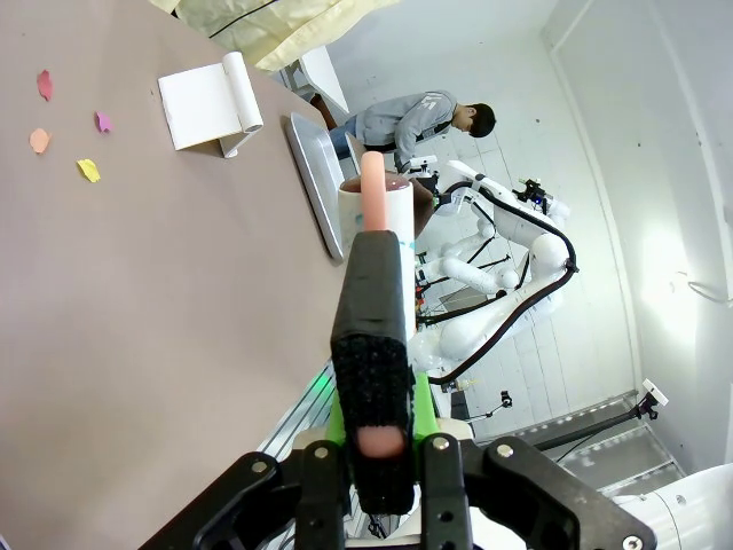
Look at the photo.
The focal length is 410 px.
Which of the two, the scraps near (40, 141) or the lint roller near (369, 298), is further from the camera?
the scraps
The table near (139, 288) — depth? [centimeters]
32.8 centimeters
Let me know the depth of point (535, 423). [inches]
170.6 inches
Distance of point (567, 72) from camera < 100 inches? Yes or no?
no
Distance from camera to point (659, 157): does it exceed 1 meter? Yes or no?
yes
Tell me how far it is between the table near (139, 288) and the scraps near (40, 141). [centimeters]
15.9 centimeters
